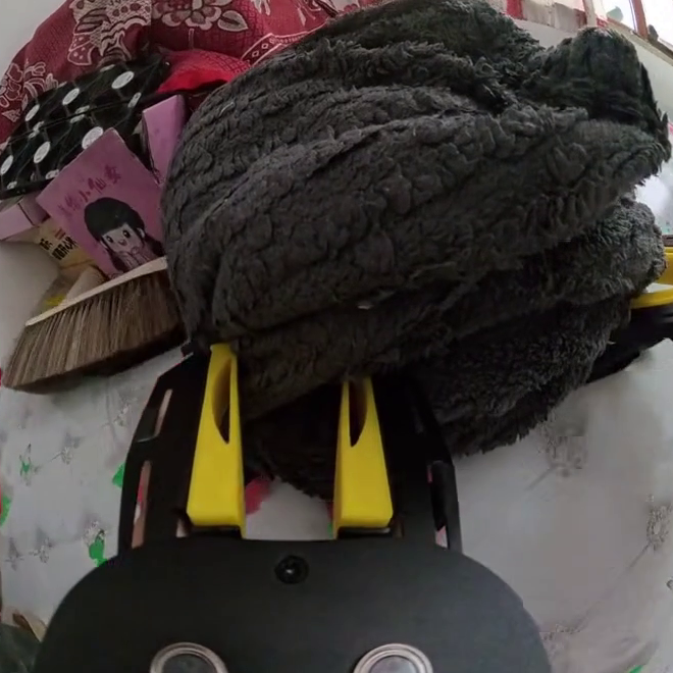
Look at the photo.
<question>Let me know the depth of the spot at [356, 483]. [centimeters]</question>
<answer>approx. 6.8 centimetres</answer>
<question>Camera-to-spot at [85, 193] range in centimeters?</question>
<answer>approx. 20.7 centimetres</answer>
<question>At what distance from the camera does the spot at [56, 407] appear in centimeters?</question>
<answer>approx. 23.9 centimetres</answer>
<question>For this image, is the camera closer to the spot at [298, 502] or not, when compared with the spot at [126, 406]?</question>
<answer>yes</answer>
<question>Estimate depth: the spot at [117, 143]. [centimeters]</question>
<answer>approx. 17.3 centimetres</answer>
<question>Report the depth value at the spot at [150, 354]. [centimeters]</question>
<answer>approx. 23.4 centimetres</answer>
